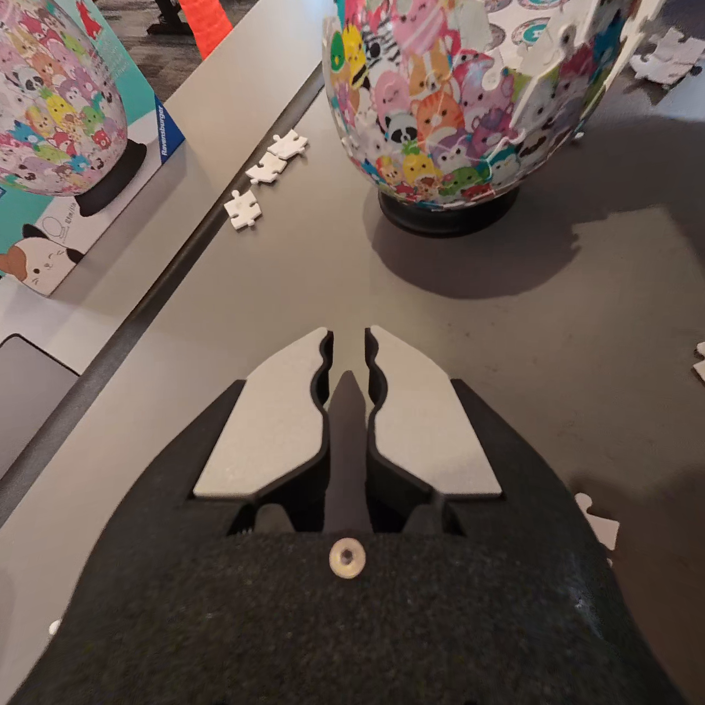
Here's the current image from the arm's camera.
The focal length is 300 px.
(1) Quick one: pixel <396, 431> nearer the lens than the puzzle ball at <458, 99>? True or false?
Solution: true
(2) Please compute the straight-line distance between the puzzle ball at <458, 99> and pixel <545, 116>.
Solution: 3.4 centimeters
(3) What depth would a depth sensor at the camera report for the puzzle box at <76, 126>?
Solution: 21.8 centimeters
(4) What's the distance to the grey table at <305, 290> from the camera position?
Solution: 19.4 centimeters
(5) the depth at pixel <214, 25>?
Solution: 126.5 centimeters
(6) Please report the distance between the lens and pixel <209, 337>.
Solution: 19.5 centimeters
